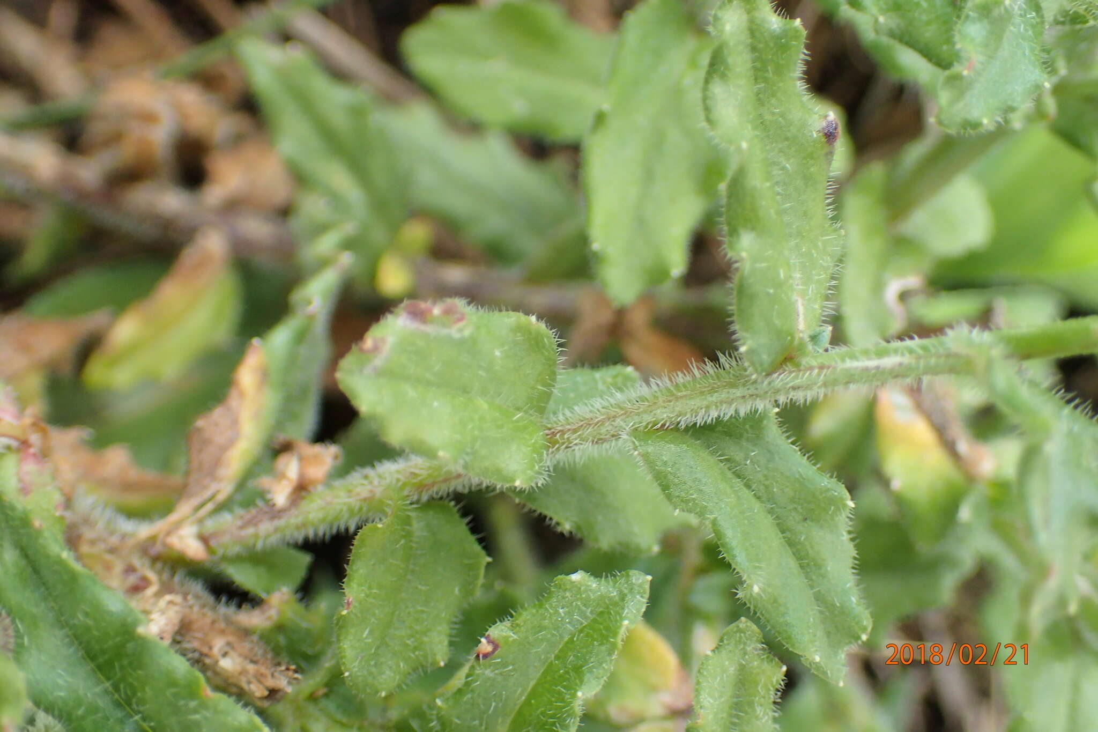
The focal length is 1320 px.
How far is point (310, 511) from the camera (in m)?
0.09
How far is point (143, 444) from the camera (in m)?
0.13
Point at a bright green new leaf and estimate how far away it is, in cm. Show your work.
Position in the image: (771, 528)
Opposite edges: (696, 429), (852, 642)
Span in the image = sqrt((852 - 696)**2 + (642 - 429)**2) = 264 px
Real span ~ 1.6 cm
Distance from the camera = focal length * real span / span in the image = 1320 * 1.6 / 264 = 8.0 cm
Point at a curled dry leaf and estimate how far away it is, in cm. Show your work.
Position in the image: (185, 617)
Opposite edges: (71, 525), (283, 694)
Span in the image = sqrt((283 - 71)**2 + (694 - 525)**2) = 271 px
Real span ~ 1.8 cm
Distance from the camera = focal length * real span / span in the image = 1320 * 1.8 / 271 = 8.8 cm
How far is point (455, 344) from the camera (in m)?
0.08
